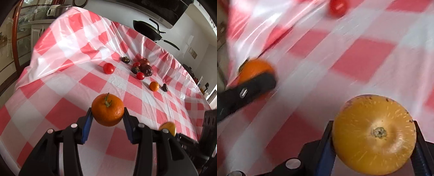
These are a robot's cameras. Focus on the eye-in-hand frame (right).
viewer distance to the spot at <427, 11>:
7.8 in
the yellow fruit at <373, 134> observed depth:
3.5 in
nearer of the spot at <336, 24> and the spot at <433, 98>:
The spot at <433, 98>
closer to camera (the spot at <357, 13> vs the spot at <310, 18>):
The spot at <357, 13>
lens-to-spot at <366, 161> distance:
3.5 in
